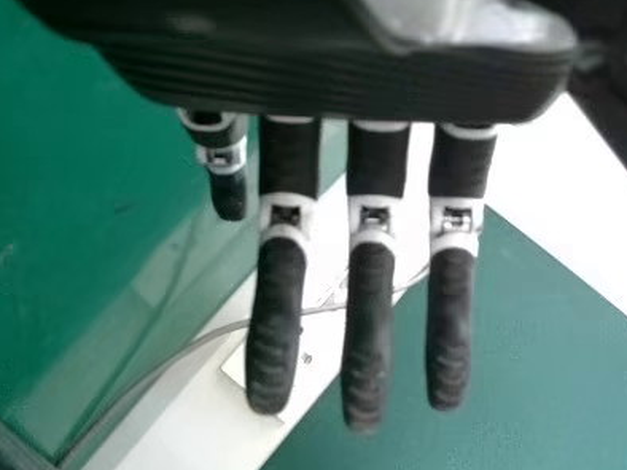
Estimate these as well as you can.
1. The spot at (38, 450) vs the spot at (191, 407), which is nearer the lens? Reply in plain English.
That's the spot at (38, 450).
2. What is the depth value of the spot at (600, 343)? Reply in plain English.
Roughly 0.48 m from the viewpoint.
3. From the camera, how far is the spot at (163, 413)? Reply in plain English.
The spot at (163, 413) sits about 0.43 m away.
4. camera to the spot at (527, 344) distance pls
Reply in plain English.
Approximately 0.48 m.
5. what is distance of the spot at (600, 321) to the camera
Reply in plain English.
Roughly 0.49 m from the viewpoint.
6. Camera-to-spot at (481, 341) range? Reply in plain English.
0.48 m, roughly.
